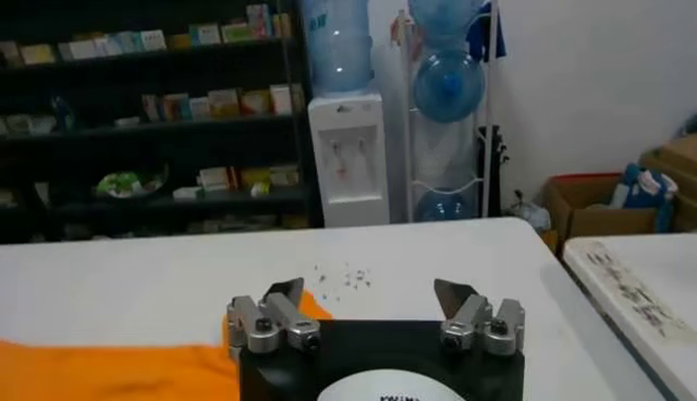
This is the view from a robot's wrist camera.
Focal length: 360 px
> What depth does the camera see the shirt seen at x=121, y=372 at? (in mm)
397 millimeters.
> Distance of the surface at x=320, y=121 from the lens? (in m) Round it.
1.43 meters.
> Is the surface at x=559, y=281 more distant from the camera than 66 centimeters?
Nope.
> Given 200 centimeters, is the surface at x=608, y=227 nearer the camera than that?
Yep.
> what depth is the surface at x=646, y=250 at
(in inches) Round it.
17 inches.
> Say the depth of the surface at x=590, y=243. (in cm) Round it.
45 centimeters.
